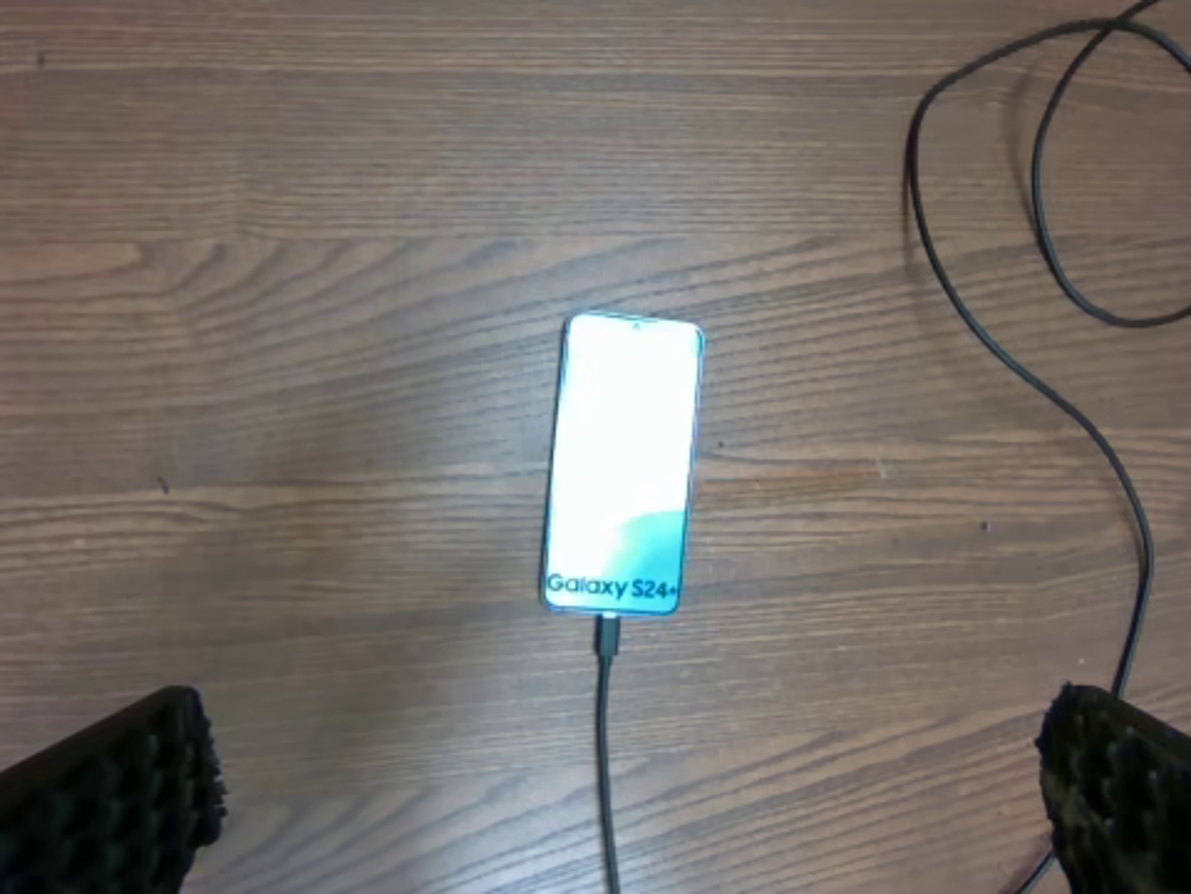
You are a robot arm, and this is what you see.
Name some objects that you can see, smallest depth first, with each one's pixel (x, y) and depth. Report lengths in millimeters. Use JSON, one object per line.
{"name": "black cable", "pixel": [606, 627], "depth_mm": 432}
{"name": "white smartphone", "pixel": [626, 423], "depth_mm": 434}

